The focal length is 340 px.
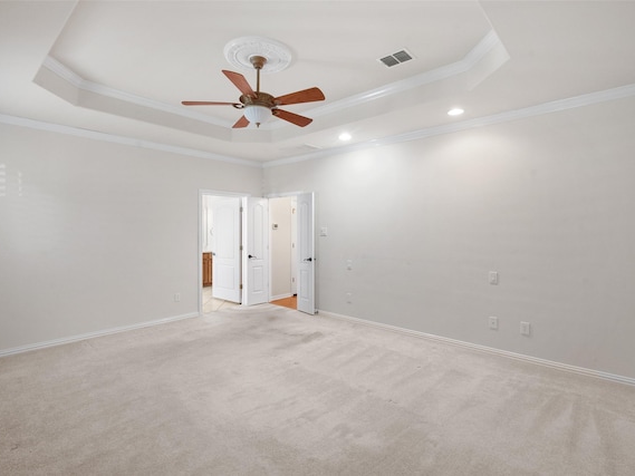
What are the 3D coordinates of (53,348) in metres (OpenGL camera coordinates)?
(-3.20, -1.33, -4.10)

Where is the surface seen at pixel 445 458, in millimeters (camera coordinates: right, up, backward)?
(790, -1364, -2125)

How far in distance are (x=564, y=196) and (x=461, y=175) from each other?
108 centimetres

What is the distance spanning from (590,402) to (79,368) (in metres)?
4.72

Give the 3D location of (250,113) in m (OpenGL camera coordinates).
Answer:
(-0.56, 1.04, -2.84)

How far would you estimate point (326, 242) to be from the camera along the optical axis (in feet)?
18.6

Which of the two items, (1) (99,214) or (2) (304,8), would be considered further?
(1) (99,214)

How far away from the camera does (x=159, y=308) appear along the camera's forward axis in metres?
5.18

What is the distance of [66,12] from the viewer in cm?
213

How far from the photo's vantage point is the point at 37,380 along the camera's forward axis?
10.5ft

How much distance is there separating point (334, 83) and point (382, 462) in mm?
3475

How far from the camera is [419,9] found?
2.48 meters

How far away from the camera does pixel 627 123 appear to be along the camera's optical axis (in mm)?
3193

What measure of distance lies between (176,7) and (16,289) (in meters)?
3.68

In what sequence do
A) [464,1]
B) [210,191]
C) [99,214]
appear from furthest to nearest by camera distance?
1. [210,191]
2. [99,214]
3. [464,1]

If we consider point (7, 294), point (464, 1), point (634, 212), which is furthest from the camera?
point (7, 294)

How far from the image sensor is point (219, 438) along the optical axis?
2316 millimetres

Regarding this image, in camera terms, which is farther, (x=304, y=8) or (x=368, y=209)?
(x=368, y=209)

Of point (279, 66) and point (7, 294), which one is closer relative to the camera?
point (279, 66)

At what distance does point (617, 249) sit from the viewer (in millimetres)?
3242

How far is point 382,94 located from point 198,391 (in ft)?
11.8

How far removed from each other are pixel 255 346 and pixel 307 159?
10.6 feet

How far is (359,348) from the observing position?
4.10 m
